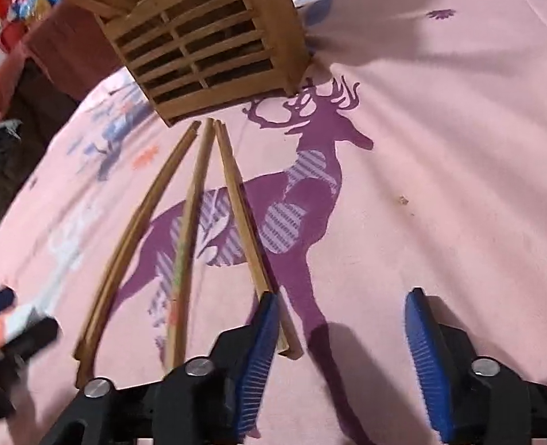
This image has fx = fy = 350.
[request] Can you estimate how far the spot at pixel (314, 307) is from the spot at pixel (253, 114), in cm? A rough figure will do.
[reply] ~17cm
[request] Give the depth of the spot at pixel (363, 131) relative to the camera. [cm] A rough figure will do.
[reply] ~19cm
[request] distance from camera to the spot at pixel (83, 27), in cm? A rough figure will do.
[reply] ~148cm
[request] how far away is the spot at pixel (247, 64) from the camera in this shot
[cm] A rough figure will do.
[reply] ~25cm
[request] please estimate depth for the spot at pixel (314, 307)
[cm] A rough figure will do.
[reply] ~14cm
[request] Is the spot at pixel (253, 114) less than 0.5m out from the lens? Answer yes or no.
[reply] yes
